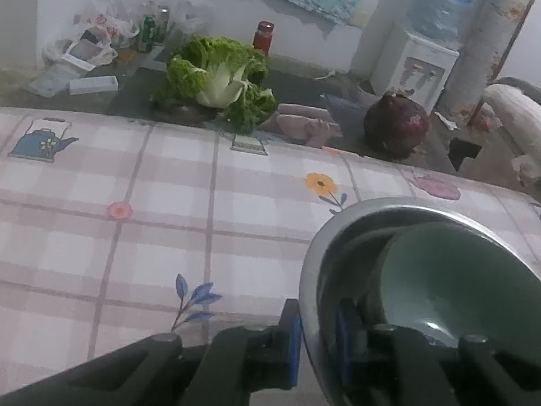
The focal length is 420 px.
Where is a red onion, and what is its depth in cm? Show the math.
Location: (395, 124)
Opposite edges: (373, 147), (416, 103)
Size in pixels = √((416 - 373)² + (147 - 103)²) = 62 px
True size ≈ 9.3 cm
Distance from the camera = focal length · true size / size in pixels = 420 · 9.3 / 62 = 63.0 cm
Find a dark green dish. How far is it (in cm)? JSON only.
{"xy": [442, 279], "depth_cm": 20.0}
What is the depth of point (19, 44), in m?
1.180
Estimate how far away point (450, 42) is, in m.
1.717
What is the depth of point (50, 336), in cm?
21.6
